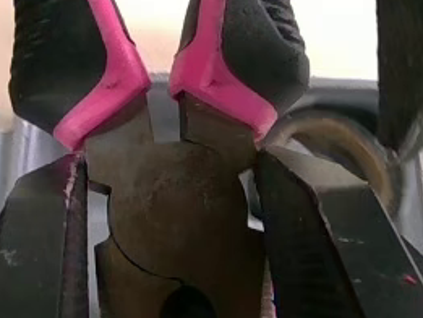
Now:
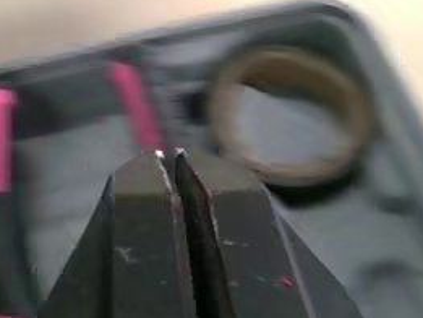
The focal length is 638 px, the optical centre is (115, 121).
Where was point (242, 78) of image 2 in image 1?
[293, 134]
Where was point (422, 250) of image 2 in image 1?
out of view
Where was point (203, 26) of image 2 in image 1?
hidden
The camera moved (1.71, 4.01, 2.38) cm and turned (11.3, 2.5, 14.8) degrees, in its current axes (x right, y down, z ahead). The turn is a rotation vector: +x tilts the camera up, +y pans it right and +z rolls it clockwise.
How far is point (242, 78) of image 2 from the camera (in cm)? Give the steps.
Match in image 1: (293, 134)
Lens distortion: small
With the camera's turn undone = (293, 134) rotated by (-11.3, -2.5, -14.8) degrees = (280, 217)
Disparity in y = 217 - 78 = 139 px
Pixels from centre = 217 - 121 = 96 px
Depth = (focal length * move down - pixels from centre * move ahead) / disparity = (638 * 4.01 - 96 * 2.38) / 139 = (2558.38 - 228.48) / 139 = 2329.9 / 139 = 16.8 cm
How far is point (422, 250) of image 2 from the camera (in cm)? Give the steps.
Match in image 1: out of view, so can't triangulate
Estimated depth ~ 14.4 cm
